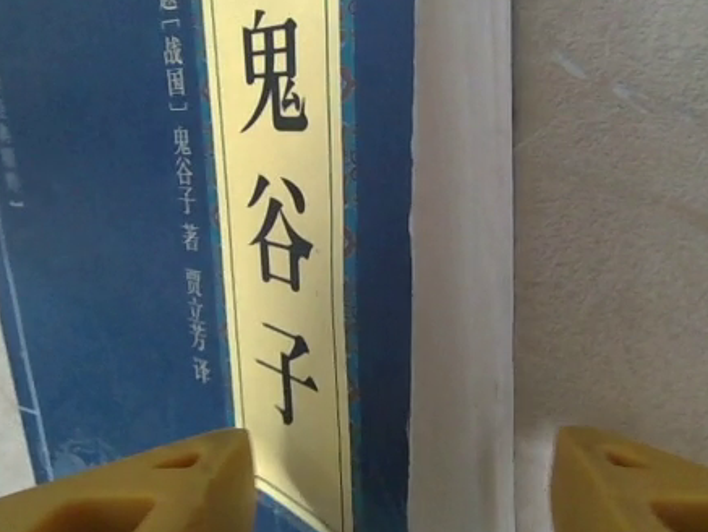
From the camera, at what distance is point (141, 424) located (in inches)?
6.03

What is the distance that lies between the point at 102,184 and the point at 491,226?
0.087 metres

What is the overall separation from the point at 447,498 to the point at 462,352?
1.16 inches

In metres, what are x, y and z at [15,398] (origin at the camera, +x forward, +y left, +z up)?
(0.183, 0.092, -0.036)

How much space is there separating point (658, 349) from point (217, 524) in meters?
0.064

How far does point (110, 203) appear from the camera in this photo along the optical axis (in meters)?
0.138

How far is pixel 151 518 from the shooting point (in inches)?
2.77

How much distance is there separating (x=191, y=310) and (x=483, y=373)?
0.062 meters

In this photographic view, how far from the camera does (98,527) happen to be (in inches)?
3.08

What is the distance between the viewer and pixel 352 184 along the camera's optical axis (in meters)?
0.101

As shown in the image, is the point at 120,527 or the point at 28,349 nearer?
the point at 120,527

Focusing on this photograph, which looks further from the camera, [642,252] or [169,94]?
[169,94]

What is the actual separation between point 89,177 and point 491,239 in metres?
0.091

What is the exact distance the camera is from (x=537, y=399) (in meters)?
0.100

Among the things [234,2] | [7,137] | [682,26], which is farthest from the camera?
[7,137]

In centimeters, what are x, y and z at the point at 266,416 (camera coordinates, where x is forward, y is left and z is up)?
(12.7, 1.7, -2.9)

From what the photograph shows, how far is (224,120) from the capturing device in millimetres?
114

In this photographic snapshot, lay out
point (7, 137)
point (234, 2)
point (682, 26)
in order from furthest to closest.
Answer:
point (7, 137) → point (234, 2) → point (682, 26)

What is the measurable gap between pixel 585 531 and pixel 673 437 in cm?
2.3

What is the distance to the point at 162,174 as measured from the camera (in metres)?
0.127

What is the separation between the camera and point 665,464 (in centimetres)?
7.7

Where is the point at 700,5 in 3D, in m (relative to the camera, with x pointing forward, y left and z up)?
(0.073, -0.043, 0.032)

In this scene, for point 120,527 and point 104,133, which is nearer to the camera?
point 120,527
